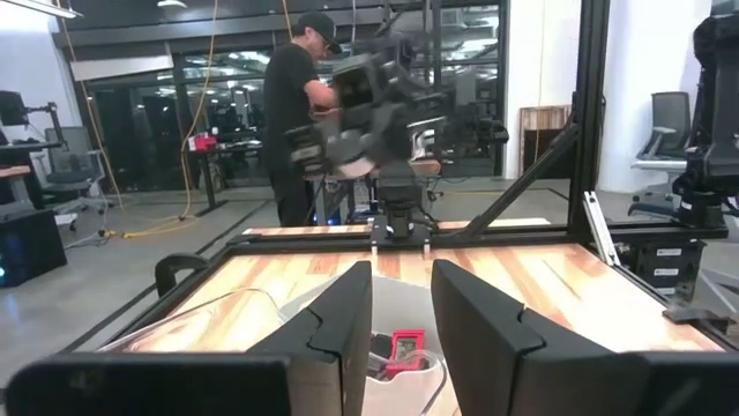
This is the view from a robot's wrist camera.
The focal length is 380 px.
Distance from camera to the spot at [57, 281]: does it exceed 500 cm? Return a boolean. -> False
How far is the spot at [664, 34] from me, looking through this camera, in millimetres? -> 3701 mm.
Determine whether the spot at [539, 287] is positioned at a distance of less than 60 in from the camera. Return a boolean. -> True
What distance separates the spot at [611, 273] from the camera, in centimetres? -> 63.9 cm.
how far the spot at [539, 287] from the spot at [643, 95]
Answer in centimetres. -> 437.1 cm.
